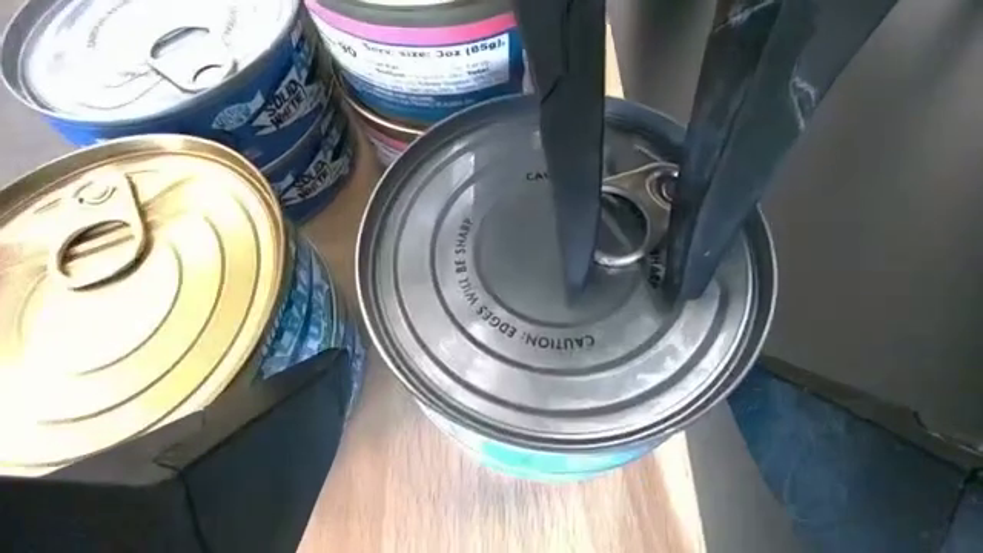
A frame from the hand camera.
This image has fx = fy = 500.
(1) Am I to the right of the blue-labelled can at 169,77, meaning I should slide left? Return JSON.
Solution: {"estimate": true}
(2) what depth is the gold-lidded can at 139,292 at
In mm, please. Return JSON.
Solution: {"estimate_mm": 106}
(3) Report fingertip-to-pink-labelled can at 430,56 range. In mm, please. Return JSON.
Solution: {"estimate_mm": 77}
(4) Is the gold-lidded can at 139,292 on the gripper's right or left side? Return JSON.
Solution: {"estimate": "left"}
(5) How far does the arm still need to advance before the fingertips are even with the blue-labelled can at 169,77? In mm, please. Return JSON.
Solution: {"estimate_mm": 48}
